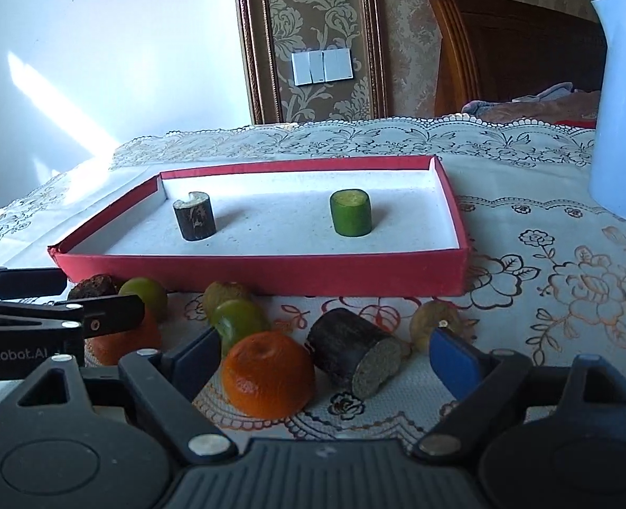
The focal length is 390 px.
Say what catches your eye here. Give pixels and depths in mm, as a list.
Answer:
- red tray (256, 266): 239 mm
- upright dark stub (194, 216): 330 mm
- green fruit (239, 316): 203 mm
- green stub (349, 214): 300 mm

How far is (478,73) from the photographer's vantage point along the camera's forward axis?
3.583ft

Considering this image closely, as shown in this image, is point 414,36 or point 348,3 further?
point 414,36

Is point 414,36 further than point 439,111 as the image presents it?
No

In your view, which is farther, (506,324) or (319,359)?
(506,324)

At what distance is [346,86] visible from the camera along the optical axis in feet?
3.374

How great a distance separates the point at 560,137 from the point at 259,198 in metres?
0.472

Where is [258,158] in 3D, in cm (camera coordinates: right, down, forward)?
(-7.9, -13.8, 55.4)

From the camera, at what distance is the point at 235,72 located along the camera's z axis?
2.977 feet

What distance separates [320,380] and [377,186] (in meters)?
0.246

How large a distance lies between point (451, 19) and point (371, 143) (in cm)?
82.8

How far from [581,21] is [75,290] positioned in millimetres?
2184

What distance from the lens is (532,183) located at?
1.203 feet

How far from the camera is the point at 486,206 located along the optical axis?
1.093ft

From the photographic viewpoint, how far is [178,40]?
838 millimetres

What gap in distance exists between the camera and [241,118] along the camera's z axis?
3.170ft

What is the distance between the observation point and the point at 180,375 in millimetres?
98

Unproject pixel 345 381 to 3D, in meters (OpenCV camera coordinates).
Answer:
(0.014, 0.056, 0.167)
